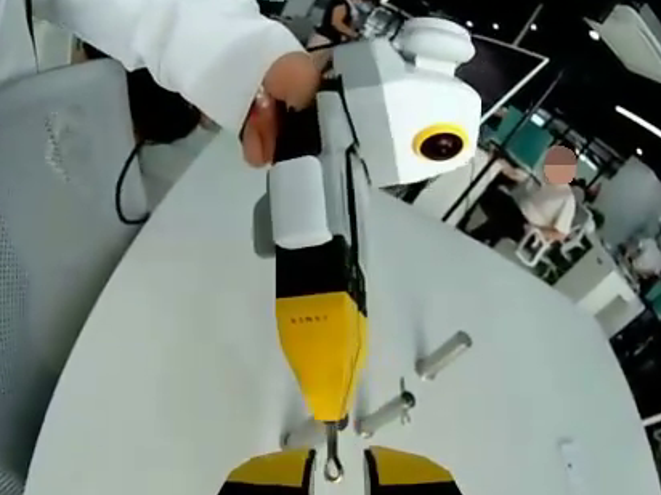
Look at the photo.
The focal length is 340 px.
I'd like the distance from the camera to the spot at (461, 269).
Roughly 540 millimeters from the viewpoint.

depth of the spot at (151, 490) relative to the spot at (316, 402), how much more
Roughly 37 millimeters.

Would you say the spot at (50, 143) sits under 400 millimeters away from the camera? Yes or no?
yes

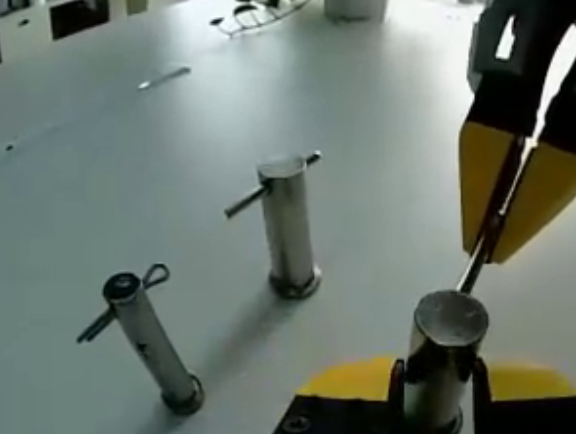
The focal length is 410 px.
I'd like the distance from the camera to the spot at (371, 274).
Roughly 203 millimeters from the viewpoint.

depth of the spot at (305, 231) relative to the spot at (299, 425), how much more
Roughly 95 millimeters.

Would you say the spot at (338, 239) sits under 100 millimeters away from the camera? Yes or no?
no

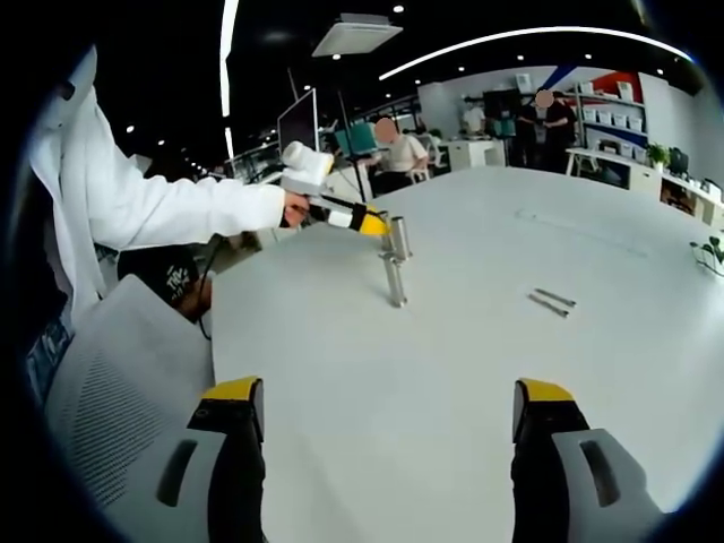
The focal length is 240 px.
I'd like the distance from the camera to the spot at (423, 266).
Roughly 332 millimeters from the viewpoint.

depth of the spot at (570, 301) relative to the spot at (416, 395), how much more
Roughly 27 millimeters.

Would you say the spot at (423, 363) sits under 100 millimeters away from the camera? Yes or no?
no

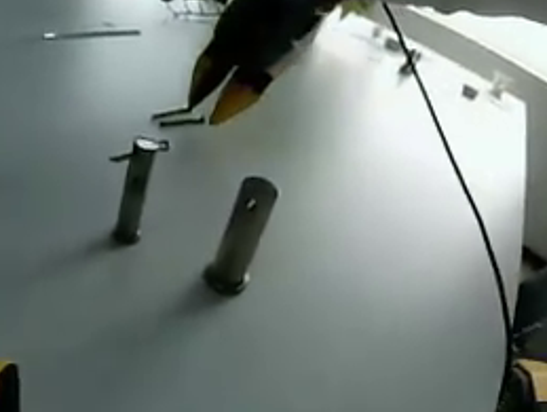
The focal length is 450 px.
I'd like the distance from the camera to the spot at (362, 358).
Roughly 241 millimeters from the viewpoint.

depth of the spot at (484, 134) relative to the spot at (499, 165), how much more
Roughly 153 millimeters.

Would you say the spot at (34, 394) sits under 70 millimeters away from the camera? Yes or no?
no

